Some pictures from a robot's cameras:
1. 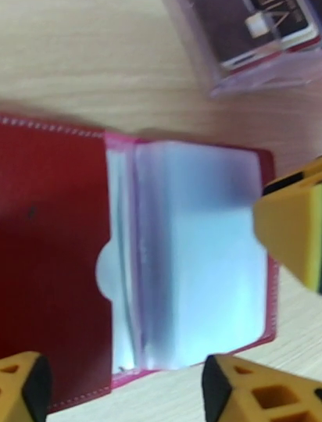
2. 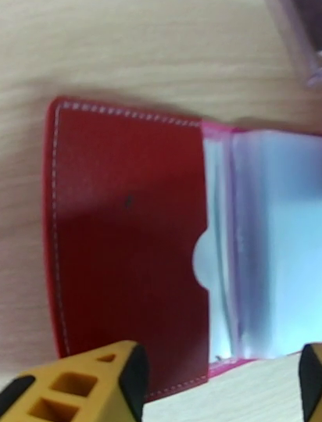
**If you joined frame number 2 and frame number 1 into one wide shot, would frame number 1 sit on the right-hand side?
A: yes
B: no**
A

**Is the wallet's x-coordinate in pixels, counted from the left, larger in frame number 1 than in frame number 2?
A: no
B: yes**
A

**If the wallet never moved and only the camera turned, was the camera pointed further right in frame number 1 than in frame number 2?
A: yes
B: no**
A

